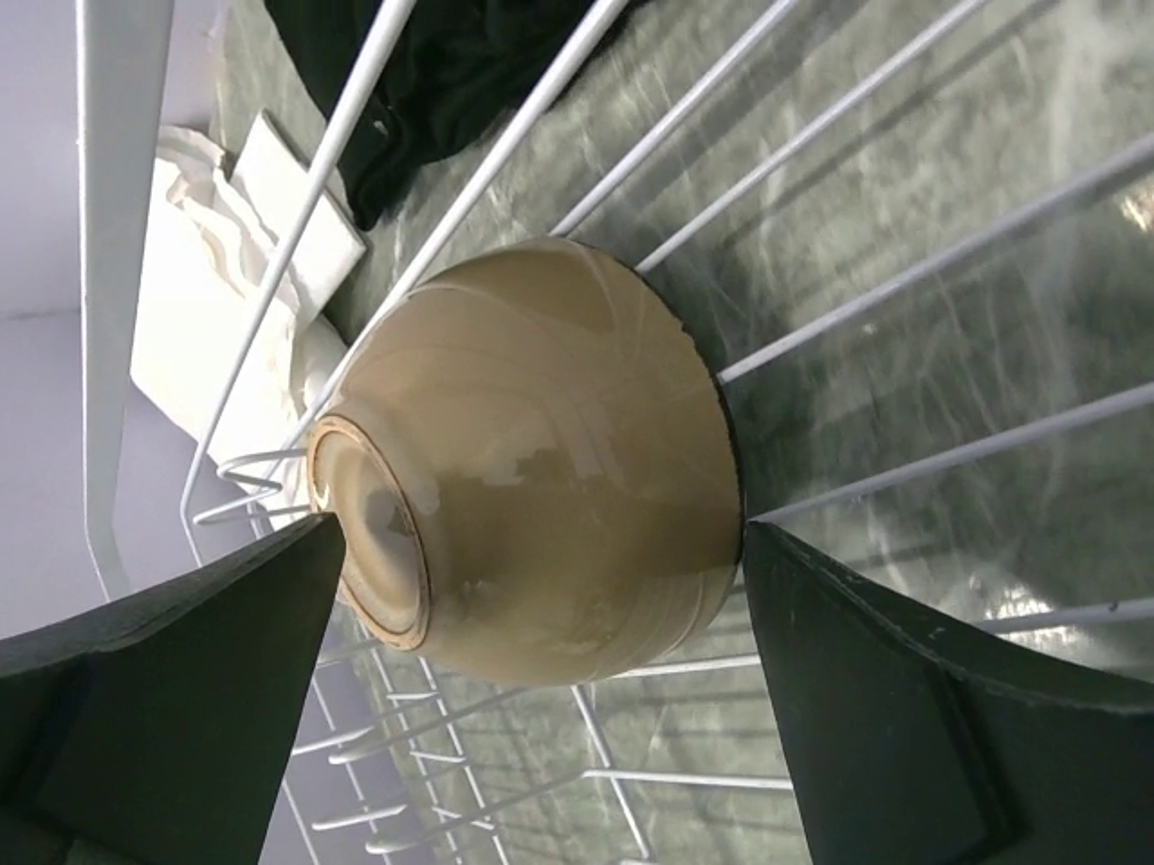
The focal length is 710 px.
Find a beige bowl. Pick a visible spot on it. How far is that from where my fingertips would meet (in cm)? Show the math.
Where the fingertips would meet: pixel (546, 521), depth ≈ 14.9 cm
Beige bowl: pixel (523, 467), depth ≈ 13.5 cm
Ahead = object depth - fingertip depth = 13.5 - 14.9 = -1.4 cm
Right of the fingertips ≈ -0.4 cm
Down from the fingertips ≈ -1.2 cm
Total distance = sqrt(ahead^2 + right^2 + down^2) = sqrt((-1.4)^2 + (-0.4)^2 + (-1.2)^2) = 1.9 cm
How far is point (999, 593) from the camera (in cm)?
13.7
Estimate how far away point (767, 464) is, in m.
0.170
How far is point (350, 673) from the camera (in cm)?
50.1
